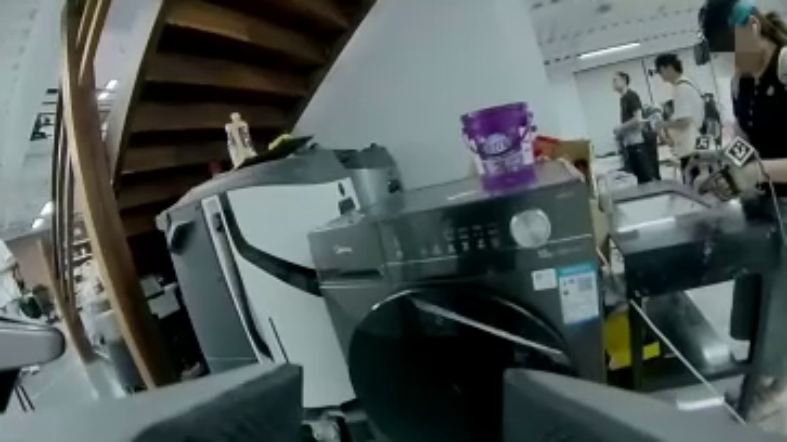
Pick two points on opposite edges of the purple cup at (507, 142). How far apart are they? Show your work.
True size: about 13.7 cm
Edge pixels: (474, 152), (532, 136)
Apparent size = sqrt((532 - 474)^2 + (152 - 136)^2) = 60 px
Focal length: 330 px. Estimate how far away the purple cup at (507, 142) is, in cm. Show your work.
Distance = focal length * true size / apparent size = 330 * 13.7 / 60 = 75.3 cm
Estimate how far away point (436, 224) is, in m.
0.581
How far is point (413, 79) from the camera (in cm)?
196.9
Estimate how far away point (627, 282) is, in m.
0.819
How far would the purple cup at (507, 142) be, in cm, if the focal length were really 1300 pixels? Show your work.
Distance = focal length * true size / apparent size = 1300 * 13.7 / 60 = 296.8 cm
